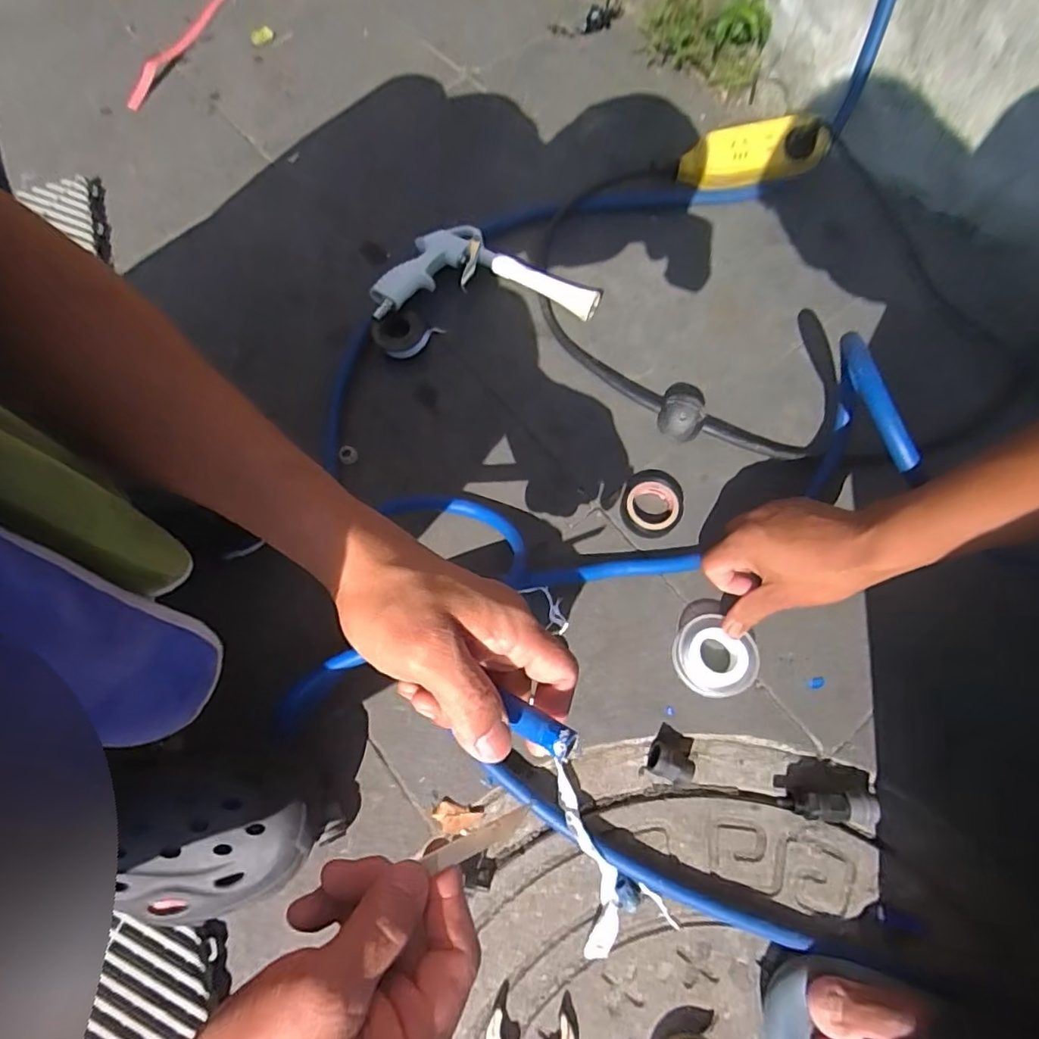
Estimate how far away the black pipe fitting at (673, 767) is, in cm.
47.3
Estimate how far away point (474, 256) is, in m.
0.593
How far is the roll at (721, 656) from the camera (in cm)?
50.0
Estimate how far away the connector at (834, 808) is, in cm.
46.4
